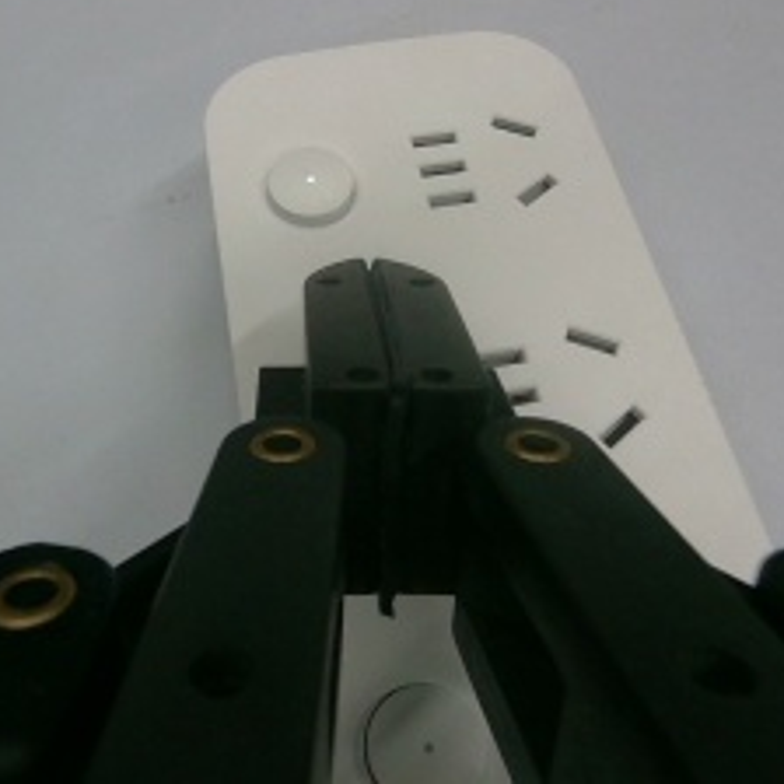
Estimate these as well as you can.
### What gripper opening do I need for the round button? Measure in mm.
15 mm

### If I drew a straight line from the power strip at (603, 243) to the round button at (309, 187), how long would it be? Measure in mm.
49 mm

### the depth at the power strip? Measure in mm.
123 mm

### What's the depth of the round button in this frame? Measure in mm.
128 mm

